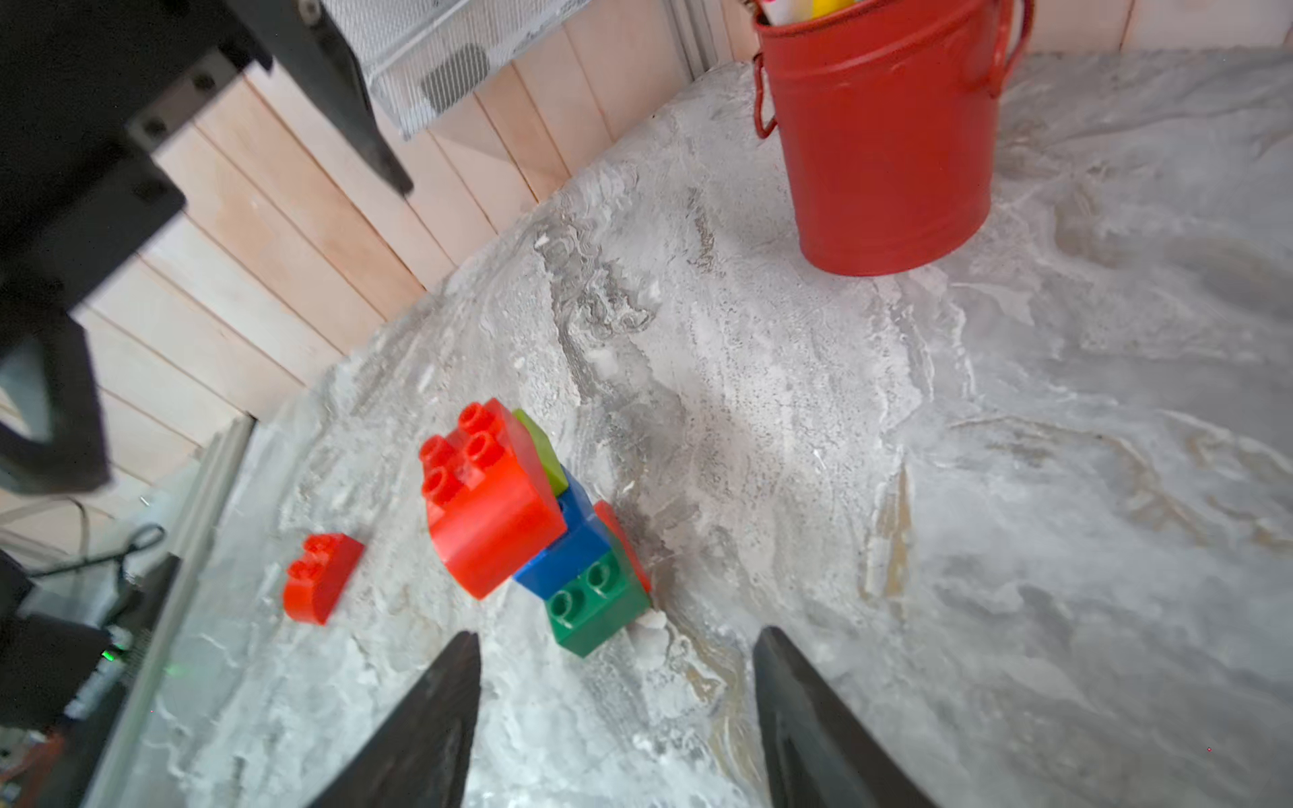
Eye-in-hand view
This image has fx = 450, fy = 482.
[request] In a frame centered on the lego at pixel (x=320, y=570) with image x pointing right, is the x coordinate of the green brick at pixel (x=603, y=598) positive or negative?
[reply] positive
[request] If a point cloud filter discards everything beyond a cutoff distance, which of the green brick at pixel (x=603, y=598) or the lego at pixel (x=320, y=570) could survive while the other is cut?
[reply] the green brick
[request] From the camera's view, which side of the lego at pixel (x=320, y=570) should I push, left or right, to slide it toward the green brick at pixel (x=603, y=598)?
[reply] left
